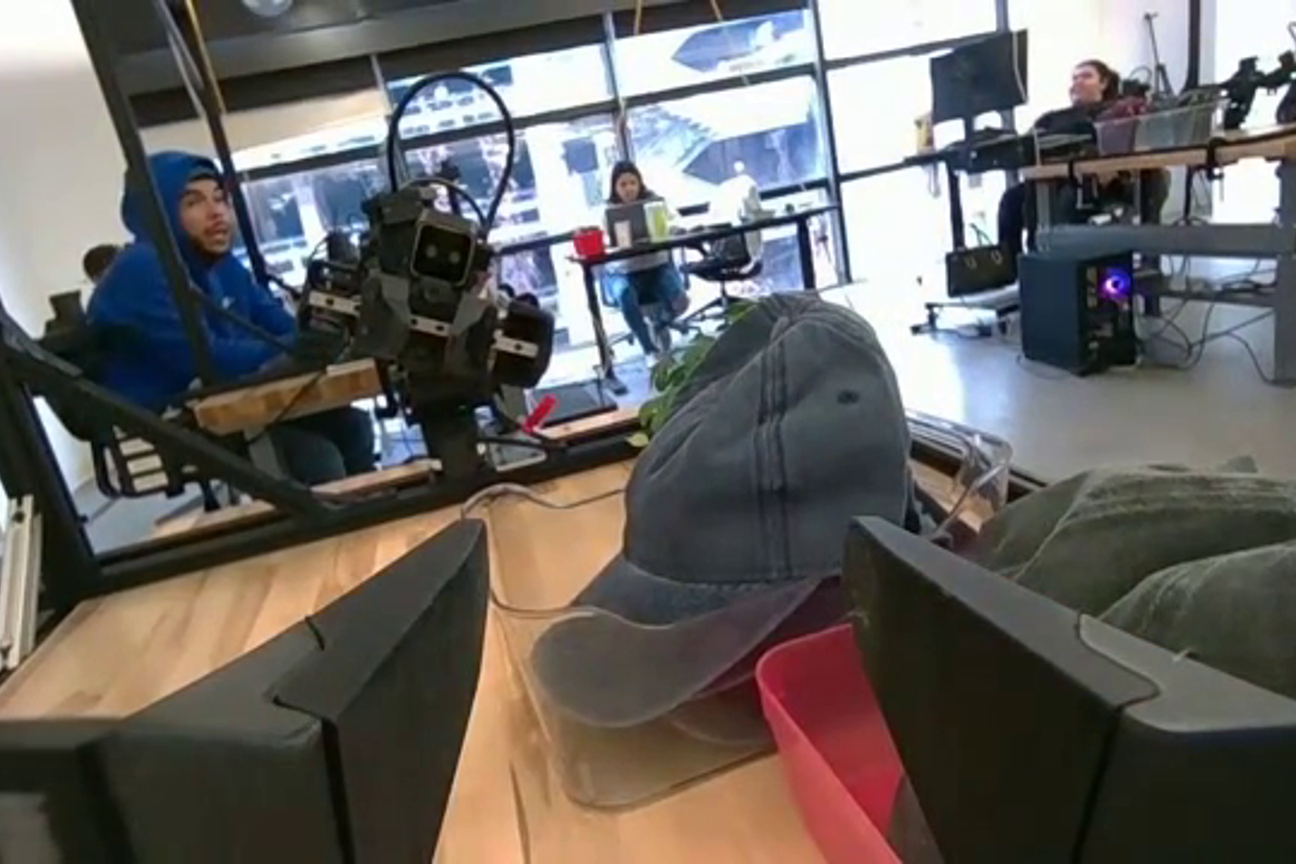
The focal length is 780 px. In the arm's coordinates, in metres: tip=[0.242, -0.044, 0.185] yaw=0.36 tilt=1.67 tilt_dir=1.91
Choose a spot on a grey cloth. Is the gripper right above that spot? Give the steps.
Grey cloth: at (1218, 560)
Where the gripper would land: below the picture
Gap right in the picture ≈ 0.153 m
Gap up in the picture ≈ 0.110 m
Picture right, in the arm's axes = (cos(yaw), sin(yaw)) = (cos(0.36), sin(0.36)) = (0.936, 0.352)
Picture up, in the arm's axes = (-sin(yaw), cos(yaw)) = (-0.352, 0.936)
Move = gap right · picture right + gap up · picture up = 0.153 · (0.936, 0.352) + 0.110 · (-0.352, 0.936) = (0.104, 0.157) m
New position = tip + move = (0.242, -0.044) + (0.104, 0.157) = (0.346, 0.113) m
Distance to move = √(0.104² + 0.157²) = 0.188 m
Lined up (within 0.02 m)? 0.188 ≥ 0.02, so no
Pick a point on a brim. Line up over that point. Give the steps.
Brim: at (651, 637)
Where the gripper would land: below the picture
Gap right in the picture ≈ -0.022 m
Gap up in the picture ≈ 0.210 m
Picture right, in the arm's axes = (cos(yaw), sin(yaw)) = (cos(0.36), sin(0.36)) = (0.936, 0.352)
Picture up, in the arm's axes = (-sin(yaw), cos(yaw)) = (-0.352, 0.936)
Move = gap right · picture right + gap up · picture up = -0.022 · (0.936, 0.352) + 0.210 · (-0.352, 0.936) = (-0.095, 0.189) m
New position = tip + move = (0.242, -0.044) + (-0.095, 0.189) = (0.147, 0.145) m
Distance to move = √((-0.095)² + 0.189²) = 0.212 m
Lined up to begin with (within 0.02 m)? 0.212 ≥ 0.02, so no
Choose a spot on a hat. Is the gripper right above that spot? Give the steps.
Hat: at (774, 459)
Where the gripper would land: below the picture
Gap right in the picture ≈ 0.048 m
Gap up in the picture ≈ 0.239 m
Picture right, in the arm's axes = (cos(yaw), sin(yaw)) = (cos(0.36), sin(0.36)) = (0.936, 0.352)
Picture up, in the arm's axes = (-sin(yaw), cos(yaw)) = (-0.352, 0.936)
Move = gap right · picture right + gap up · picture up = 0.048 · (0.936, 0.352) + 0.239 · (-0.352, 0.936) = (-0.039, 0.241) m
New position = tip + move = (0.242, -0.044) + (-0.039, 0.241) = (0.203, 0.197) m
Distance to move = √((-0.039)² + 0.241²) = 0.244 m
Lined up (within 0.02 m)? 0.244 ≥ 0.02, so no
